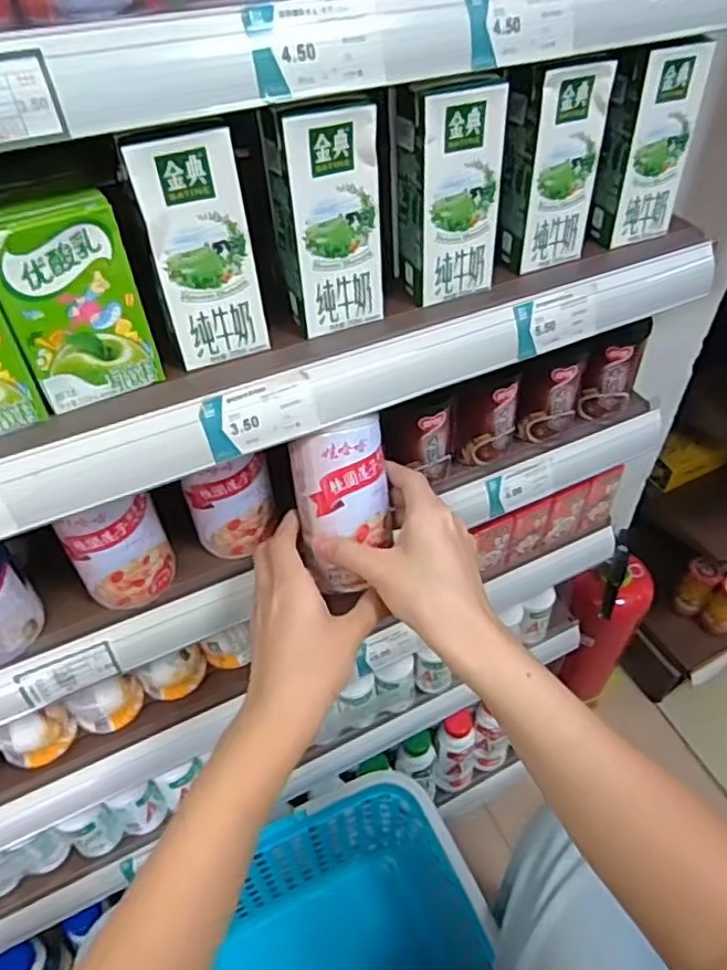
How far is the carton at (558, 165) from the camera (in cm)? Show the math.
Edges: (564, 62), (547, 268)
Physical span ≈ 14.1 cm
Span in pixels = √((564 − 547)² + (268 − 62)²) = 207 px
Focal length ≈ 680 px
Distance = focal length × physical span / span in pixels = 680 × 14.1 / 207 = 46.3 cm
